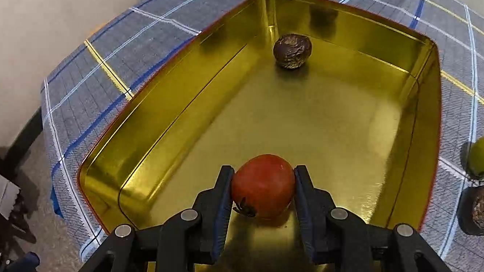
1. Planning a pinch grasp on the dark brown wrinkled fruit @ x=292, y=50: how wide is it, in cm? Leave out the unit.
3.4
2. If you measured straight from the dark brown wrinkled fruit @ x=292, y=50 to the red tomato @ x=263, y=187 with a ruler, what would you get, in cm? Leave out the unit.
12.3
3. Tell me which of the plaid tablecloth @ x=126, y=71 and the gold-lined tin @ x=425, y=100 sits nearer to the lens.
gold-lined tin
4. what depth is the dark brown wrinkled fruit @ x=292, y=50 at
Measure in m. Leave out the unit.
0.184
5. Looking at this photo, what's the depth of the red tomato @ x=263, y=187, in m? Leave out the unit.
0.103
